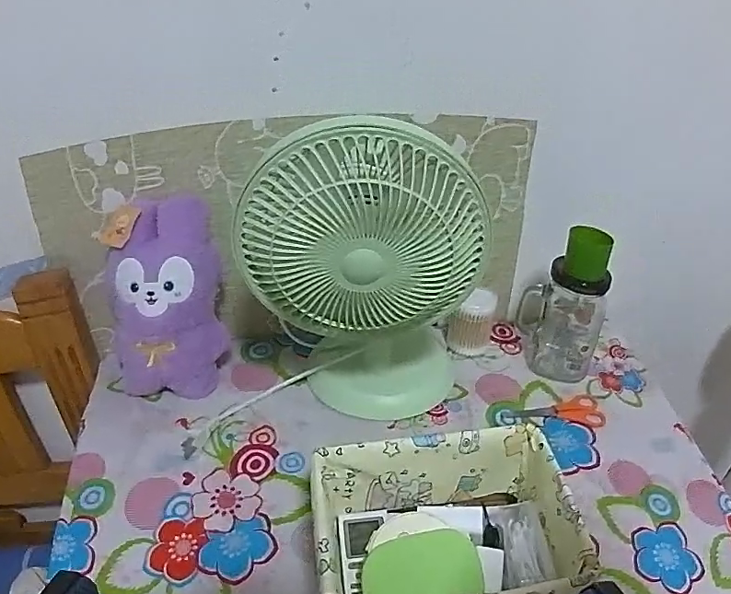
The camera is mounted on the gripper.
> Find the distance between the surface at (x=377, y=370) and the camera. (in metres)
0.647 m
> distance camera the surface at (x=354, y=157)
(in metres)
0.425 m
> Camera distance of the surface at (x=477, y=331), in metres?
0.695 m
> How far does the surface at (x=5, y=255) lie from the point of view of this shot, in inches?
23.9 in
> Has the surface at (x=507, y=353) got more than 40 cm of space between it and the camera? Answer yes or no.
yes
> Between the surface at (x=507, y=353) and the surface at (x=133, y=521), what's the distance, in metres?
0.496 m
